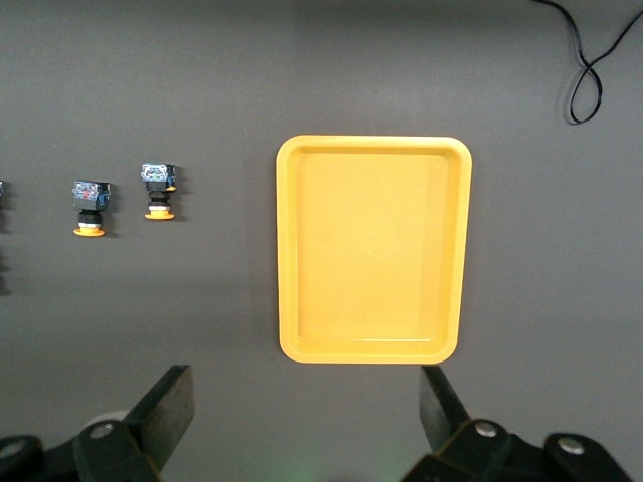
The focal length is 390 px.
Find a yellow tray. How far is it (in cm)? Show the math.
Pixel: (374, 208)
Endpoints: (371, 363), (374, 137)
Size in pixels = sqrt((374 - 371)^2 + (363 - 137)^2) = 226 px
Physical size: about 33.3 cm
Distance from the camera = focal length * physical size / size in pixels = 390 * 33.3 / 226 = 57.5 cm
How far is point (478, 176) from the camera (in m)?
0.56
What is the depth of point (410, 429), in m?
0.64
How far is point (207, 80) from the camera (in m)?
0.54
